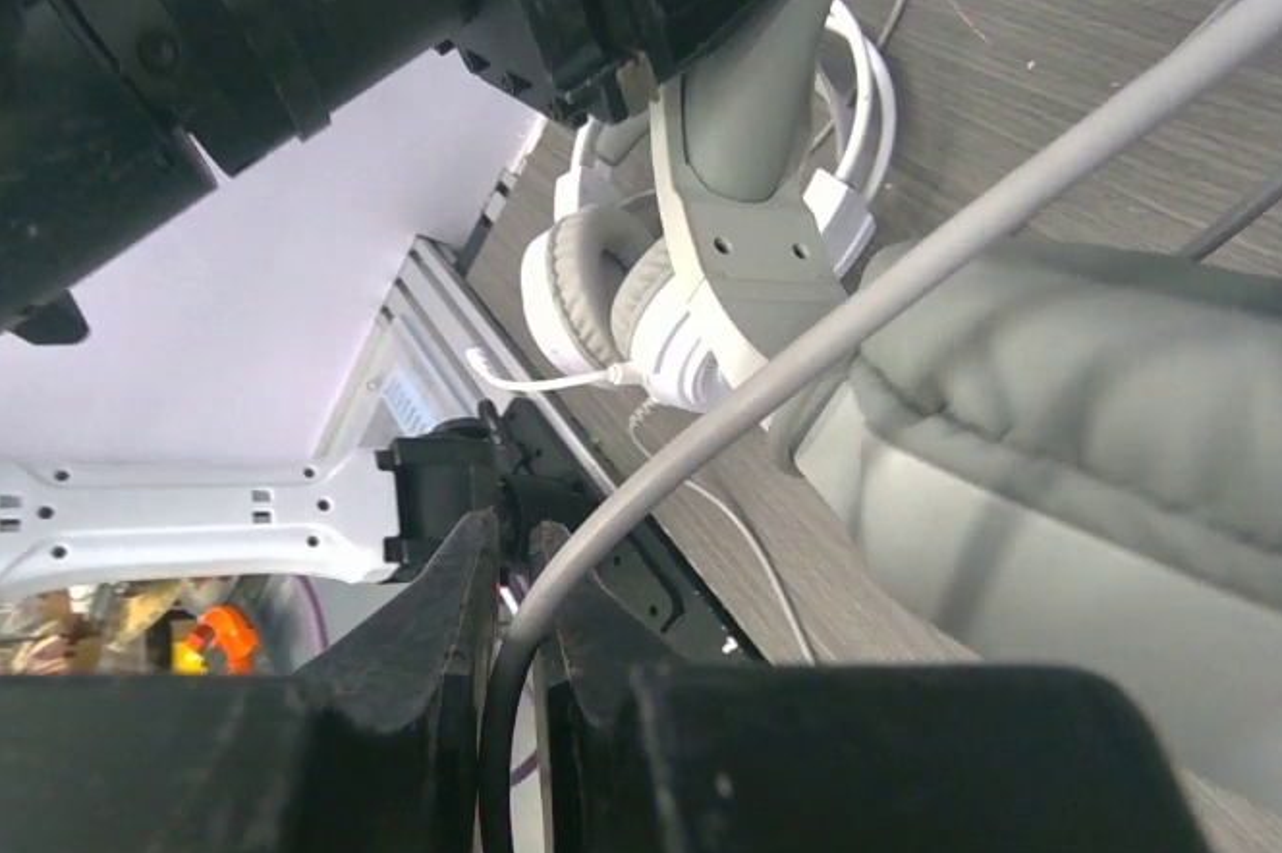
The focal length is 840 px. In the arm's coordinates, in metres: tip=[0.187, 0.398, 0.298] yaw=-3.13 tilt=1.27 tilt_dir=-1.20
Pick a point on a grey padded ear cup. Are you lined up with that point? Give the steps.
Grey padded ear cup: at (601, 240)
Spot straight below the gripper: (1047, 593)
Offset right in the picture ≈ -0.158 m
Offset up in the picture ≈ 0.185 m
Picture right, in the arm's axes = (cos(yaw), sin(yaw)) = (cos(-3.13), sin(-3.13)) = (-1.000, -0.012)
Picture up, in the arm's axes = (-sin(yaw), cos(yaw)) = (0.012, -1.000)
Move = offset right × picture right + offset up × picture up = -0.158 × (-1.000, -0.012) + 0.185 × (0.012, -1.000) = (0.160, -0.183) m
Target = tip + move = (0.187, 0.398) + (0.160, -0.183) = (0.347, 0.215) m
Length of the move = √(0.160² + (-0.183)²) = 0.243 m
Lined up (within 0.02 m)? 0.243 ≥ 0.02, so no
